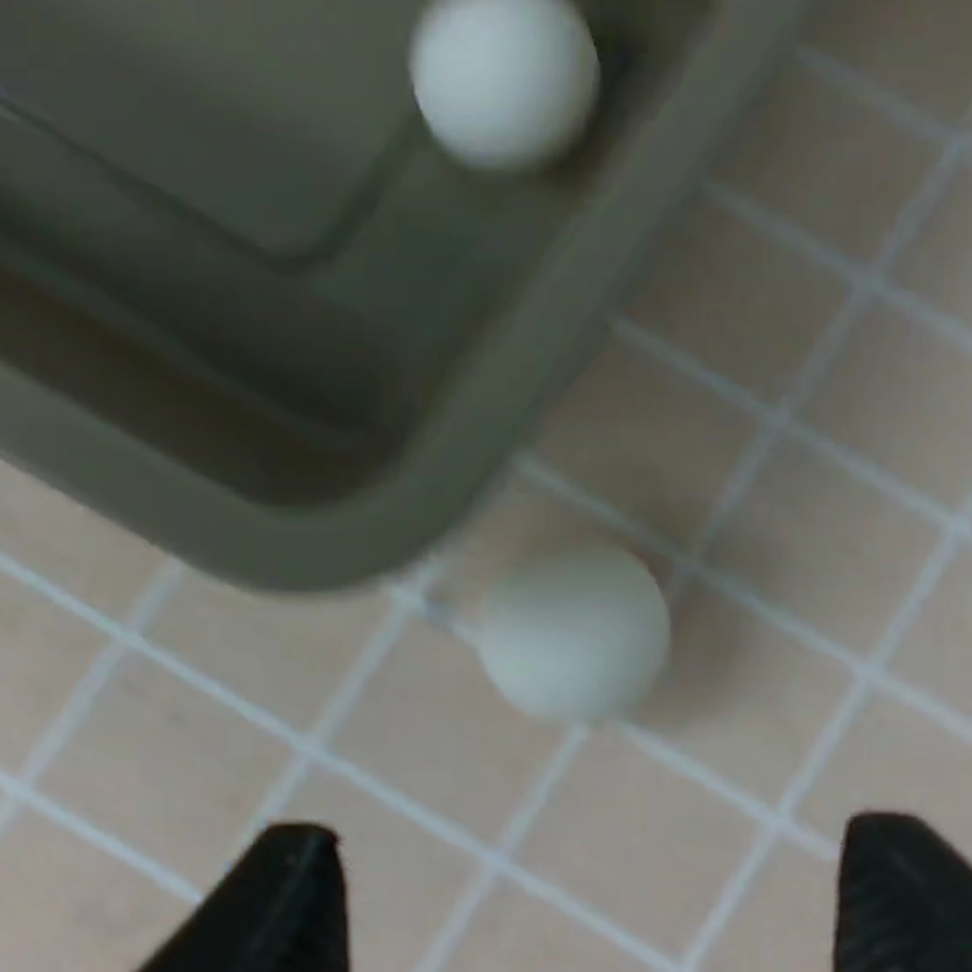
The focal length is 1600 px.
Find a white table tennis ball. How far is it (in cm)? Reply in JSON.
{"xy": [502, 43], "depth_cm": 33.2}
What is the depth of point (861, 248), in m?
0.357
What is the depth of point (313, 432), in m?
0.349
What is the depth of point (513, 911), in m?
0.341
